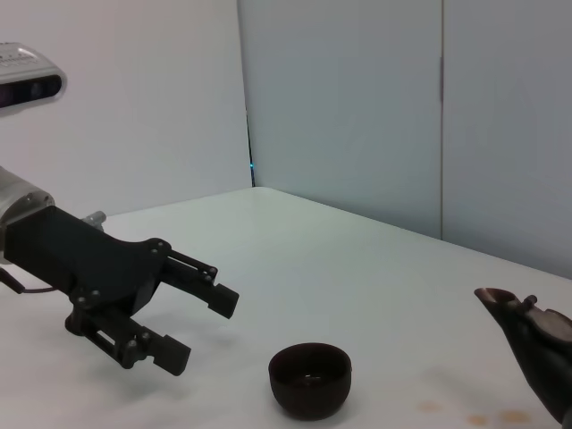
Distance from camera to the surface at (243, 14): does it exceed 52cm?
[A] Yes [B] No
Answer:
A
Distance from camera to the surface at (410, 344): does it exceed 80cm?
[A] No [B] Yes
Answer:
A
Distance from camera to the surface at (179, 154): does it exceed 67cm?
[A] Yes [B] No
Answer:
A
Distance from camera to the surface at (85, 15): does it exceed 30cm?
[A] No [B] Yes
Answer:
B
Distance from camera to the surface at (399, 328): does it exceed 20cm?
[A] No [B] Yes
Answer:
B
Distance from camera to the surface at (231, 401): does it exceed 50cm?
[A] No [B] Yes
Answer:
A
